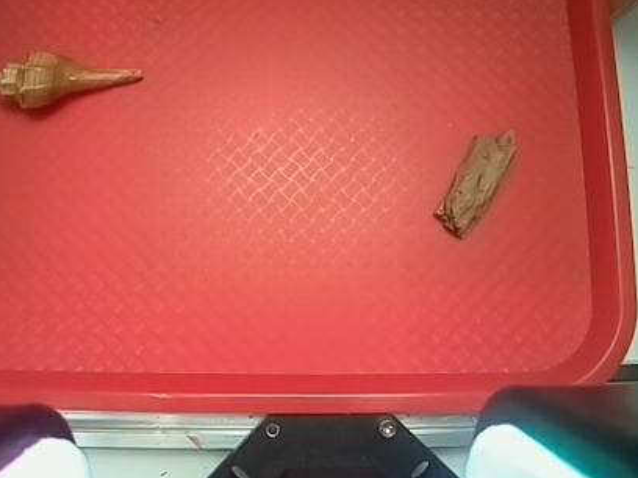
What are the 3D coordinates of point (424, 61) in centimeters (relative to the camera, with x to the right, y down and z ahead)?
(6.3, -10.5, 31.3)

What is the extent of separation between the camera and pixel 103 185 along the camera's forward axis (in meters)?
0.29

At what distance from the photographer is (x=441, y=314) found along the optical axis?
29.5 cm

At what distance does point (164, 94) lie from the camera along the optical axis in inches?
11.77

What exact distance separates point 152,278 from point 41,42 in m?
0.16

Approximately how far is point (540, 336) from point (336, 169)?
0.485 feet

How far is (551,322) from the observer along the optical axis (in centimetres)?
29.9

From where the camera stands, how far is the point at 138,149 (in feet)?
0.96

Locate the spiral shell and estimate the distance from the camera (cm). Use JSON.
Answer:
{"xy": [53, 78], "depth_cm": 27.7}

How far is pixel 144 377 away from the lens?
0.910 ft

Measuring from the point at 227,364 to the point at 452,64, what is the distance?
0.718 ft

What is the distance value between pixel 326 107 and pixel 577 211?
0.516ft

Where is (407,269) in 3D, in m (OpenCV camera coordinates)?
(0.050, 0.017, 0.297)

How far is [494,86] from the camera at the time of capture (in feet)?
1.03

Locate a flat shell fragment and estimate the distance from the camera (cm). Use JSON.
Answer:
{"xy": [476, 181], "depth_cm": 30.0}

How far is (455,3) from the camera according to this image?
1.048 ft

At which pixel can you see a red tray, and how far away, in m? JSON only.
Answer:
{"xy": [254, 394], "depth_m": 0.272}
